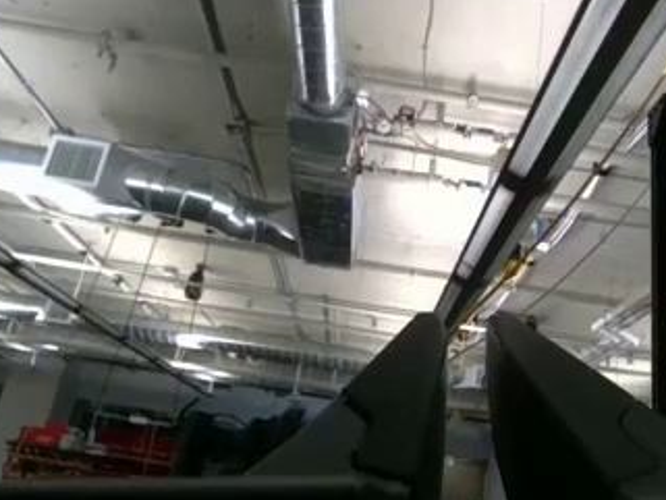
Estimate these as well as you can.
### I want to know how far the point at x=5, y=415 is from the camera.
5.751 metres from the camera.

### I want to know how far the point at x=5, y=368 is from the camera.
5.997 metres from the camera.

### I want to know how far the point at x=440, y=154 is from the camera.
3.372 metres from the camera.

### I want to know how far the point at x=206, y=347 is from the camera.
6.131 metres from the camera.

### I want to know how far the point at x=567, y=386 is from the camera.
0.077 metres from the camera.

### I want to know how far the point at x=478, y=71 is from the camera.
2.907 metres from the camera.

